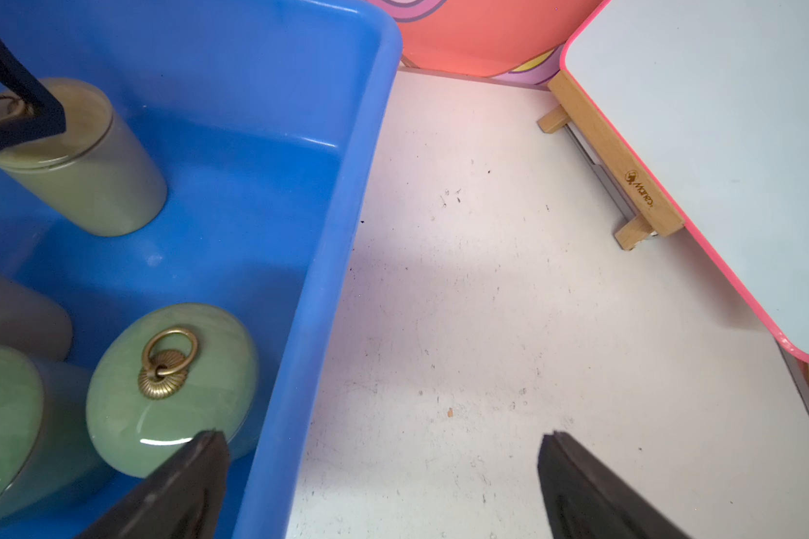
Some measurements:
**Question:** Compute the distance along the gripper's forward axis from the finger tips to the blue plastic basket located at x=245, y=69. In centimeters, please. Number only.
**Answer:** 28.6

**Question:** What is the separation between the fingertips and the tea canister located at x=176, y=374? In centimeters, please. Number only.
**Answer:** 12.4

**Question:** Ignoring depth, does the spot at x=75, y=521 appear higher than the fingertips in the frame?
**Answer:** no

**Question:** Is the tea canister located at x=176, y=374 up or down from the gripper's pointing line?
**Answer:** down

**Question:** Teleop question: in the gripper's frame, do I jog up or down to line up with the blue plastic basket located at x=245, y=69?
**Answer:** up

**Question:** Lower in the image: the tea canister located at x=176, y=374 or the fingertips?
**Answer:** the fingertips

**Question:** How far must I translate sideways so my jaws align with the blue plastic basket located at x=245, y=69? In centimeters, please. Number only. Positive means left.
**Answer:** +13.9

